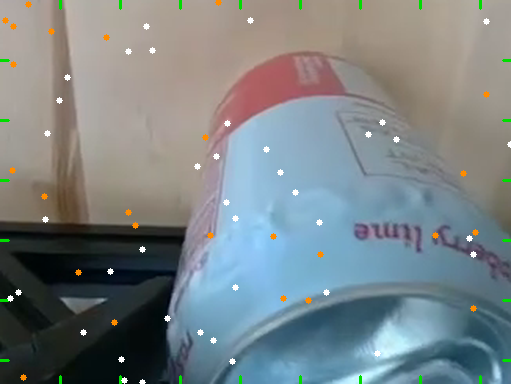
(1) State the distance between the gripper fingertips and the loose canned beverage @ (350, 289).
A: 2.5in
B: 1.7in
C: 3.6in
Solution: B
